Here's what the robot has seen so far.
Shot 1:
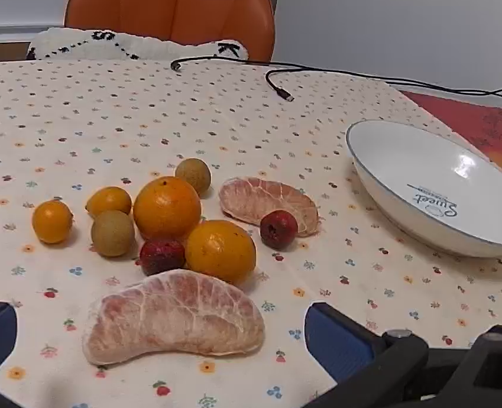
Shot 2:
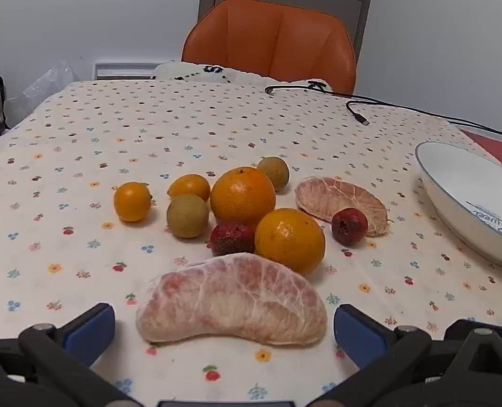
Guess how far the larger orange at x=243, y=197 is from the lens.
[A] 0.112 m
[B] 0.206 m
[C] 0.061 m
[B] 0.206 m
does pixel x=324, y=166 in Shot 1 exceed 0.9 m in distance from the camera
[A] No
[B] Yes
[A] No
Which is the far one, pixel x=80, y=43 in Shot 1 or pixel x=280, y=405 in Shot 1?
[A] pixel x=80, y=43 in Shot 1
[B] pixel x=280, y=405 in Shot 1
[A] pixel x=80, y=43 in Shot 1
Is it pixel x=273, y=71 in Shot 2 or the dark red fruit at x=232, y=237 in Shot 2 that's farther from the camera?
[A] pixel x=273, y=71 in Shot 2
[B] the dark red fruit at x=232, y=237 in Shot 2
[A] pixel x=273, y=71 in Shot 2
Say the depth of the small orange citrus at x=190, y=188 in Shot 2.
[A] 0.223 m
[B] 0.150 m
[A] 0.223 m
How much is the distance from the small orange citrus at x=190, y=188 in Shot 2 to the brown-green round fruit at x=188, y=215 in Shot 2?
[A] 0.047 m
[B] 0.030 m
[B] 0.030 m
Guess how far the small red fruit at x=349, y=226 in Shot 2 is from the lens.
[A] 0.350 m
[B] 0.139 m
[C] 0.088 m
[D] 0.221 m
[D] 0.221 m
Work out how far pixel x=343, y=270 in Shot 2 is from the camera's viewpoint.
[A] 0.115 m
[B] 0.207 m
[B] 0.207 m
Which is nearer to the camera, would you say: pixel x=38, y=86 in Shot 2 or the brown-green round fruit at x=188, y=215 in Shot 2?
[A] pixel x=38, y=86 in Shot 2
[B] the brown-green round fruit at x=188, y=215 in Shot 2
[B] the brown-green round fruit at x=188, y=215 in Shot 2
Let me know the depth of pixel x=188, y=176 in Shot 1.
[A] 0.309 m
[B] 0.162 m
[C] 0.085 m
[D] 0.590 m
[A] 0.309 m
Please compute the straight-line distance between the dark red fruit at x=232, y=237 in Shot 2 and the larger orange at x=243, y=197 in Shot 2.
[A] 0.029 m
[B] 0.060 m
[A] 0.029 m
